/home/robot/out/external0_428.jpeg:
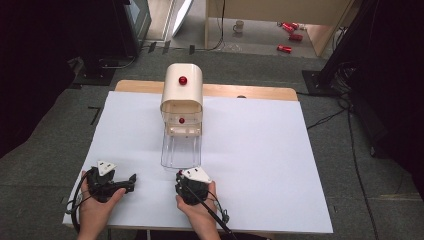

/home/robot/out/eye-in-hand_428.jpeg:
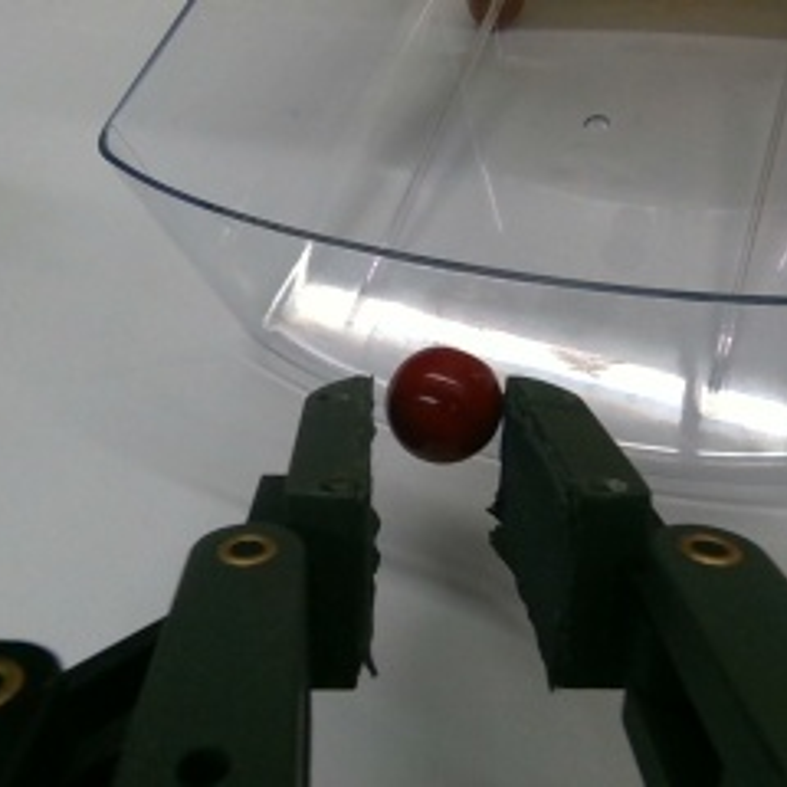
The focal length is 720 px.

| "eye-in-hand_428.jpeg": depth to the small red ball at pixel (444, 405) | 8.9 centimetres |
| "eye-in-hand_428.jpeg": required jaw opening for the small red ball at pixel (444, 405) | 1.4 centimetres |
